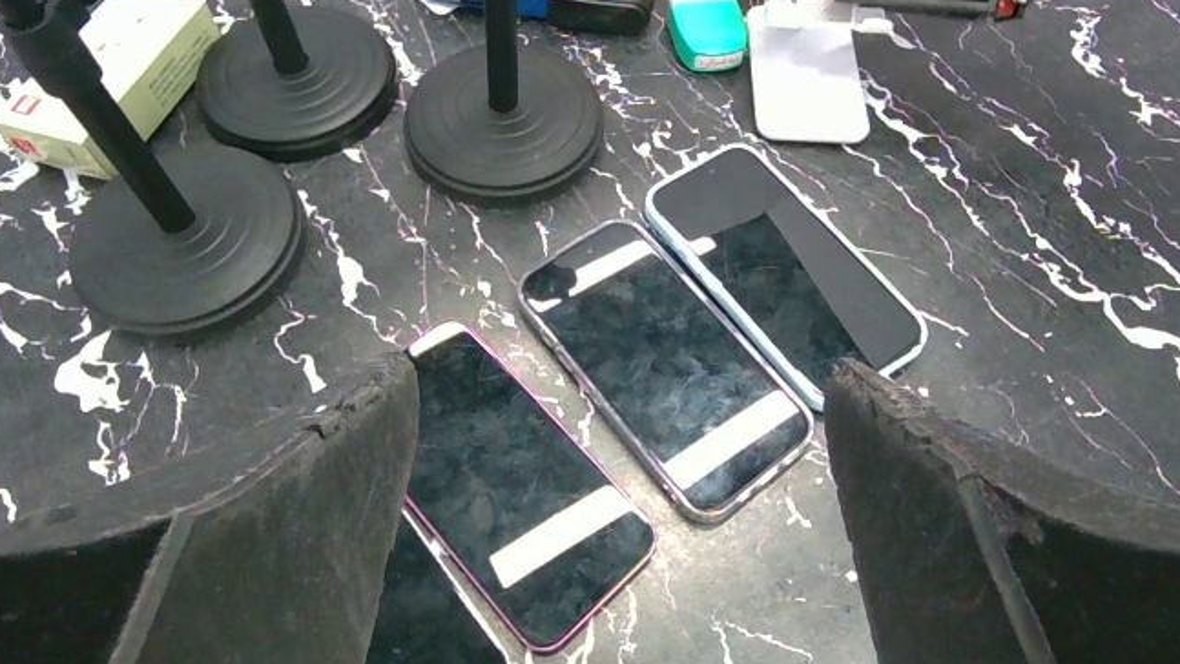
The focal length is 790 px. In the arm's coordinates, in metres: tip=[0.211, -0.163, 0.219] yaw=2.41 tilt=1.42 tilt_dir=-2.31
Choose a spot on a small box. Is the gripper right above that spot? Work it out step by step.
Small box: pixel (148, 33)
Spot straight below the gripper: (592, 576)
Error right in the image ≈ -0.252 m
Error up in the image ≈ 0.273 m
Image right, in the arm's axes = (cos(yaw), sin(yaw)) = (cos(2.41), sin(2.41)) = (-0.744, 0.668)
Image up, in the arm's axes = (-sin(yaw), cos(yaw)) = (-0.668, -0.744)
Move = error right * image right + error up * image up = -0.252 * (-0.744, 0.668) + 0.273 * (-0.668, -0.744) = (0.005, -0.371) m
New position = tip + move = (0.211, -0.163) + (0.005, -0.371) = (0.216, -0.534) m
Length of the move = sqrt(0.005^2 + (-0.371)^2) = 0.371 m
Lined up (within 0.02 m)? 0.371 >= 0.02, so no
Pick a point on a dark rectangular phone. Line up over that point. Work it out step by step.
Dark rectangular phone: pixel (783, 270)
Spot straight below the gripper: (592, 576)
Error right in the image ≈ 0.092 m
Error up in the image ≈ 0.149 m
Image right, in the arm's axes = (cos(yaw), sin(yaw)) = (cos(2.41), sin(2.41)) = (-0.744, 0.668)
Image up, in the arm's axes = (-sin(yaw), cos(yaw)) = (-0.668, -0.744)
Move = error right * image right + error up * image up = 0.092 * (-0.744, 0.668) + 0.149 * (-0.668, -0.744) = (-0.168, -0.049) m
New position = tip + move = (0.211, -0.163) + (-0.168, -0.049) = (0.043, -0.212) m
Length of the move = sqrt((-0.168)^2 + (-0.049)^2) = 0.175 m
Lined up before the move (within 0.02 m)? 0.175 >= 0.02, so no
